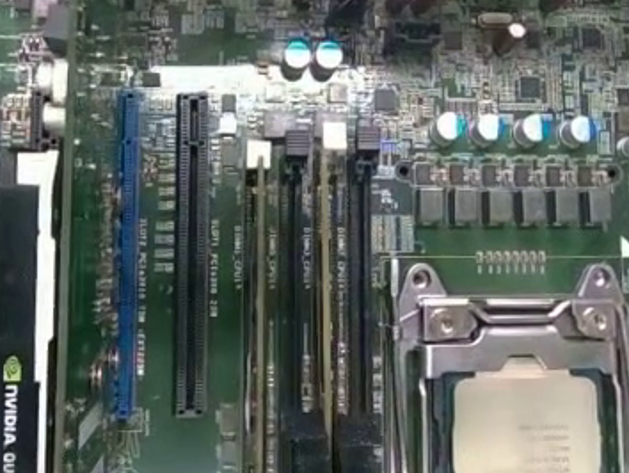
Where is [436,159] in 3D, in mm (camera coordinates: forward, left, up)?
(213, -37, 24)

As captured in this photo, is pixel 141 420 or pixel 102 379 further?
pixel 141 420

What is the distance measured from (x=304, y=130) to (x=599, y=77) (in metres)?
0.100

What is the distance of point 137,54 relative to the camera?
204 millimetres

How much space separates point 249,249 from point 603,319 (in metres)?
0.107

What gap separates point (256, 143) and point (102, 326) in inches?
2.43

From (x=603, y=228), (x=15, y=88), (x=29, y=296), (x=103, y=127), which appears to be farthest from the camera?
(x=603, y=228)

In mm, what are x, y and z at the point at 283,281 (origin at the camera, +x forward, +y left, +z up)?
(205, 9, -13)

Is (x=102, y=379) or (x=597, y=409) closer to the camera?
(x=102, y=379)

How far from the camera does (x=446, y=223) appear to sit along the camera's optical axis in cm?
21.3

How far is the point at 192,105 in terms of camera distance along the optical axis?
20.0cm

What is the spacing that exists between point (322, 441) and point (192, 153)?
92 millimetres

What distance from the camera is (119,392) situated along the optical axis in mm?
191

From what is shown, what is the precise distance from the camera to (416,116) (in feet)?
0.700

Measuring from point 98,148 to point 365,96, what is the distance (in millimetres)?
88

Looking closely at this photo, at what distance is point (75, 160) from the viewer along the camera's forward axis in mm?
134

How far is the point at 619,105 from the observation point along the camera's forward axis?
8.72 inches

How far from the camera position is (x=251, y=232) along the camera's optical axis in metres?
0.206

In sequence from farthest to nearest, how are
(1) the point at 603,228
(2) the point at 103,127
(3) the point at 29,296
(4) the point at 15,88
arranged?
(1) the point at 603,228, (4) the point at 15,88, (2) the point at 103,127, (3) the point at 29,296

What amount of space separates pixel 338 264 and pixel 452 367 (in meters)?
0.043

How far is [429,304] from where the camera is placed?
0.208 metres

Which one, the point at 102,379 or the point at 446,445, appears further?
the point at 446,445

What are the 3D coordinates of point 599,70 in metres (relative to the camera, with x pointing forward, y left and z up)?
(0.221, -0.090, 0.053)
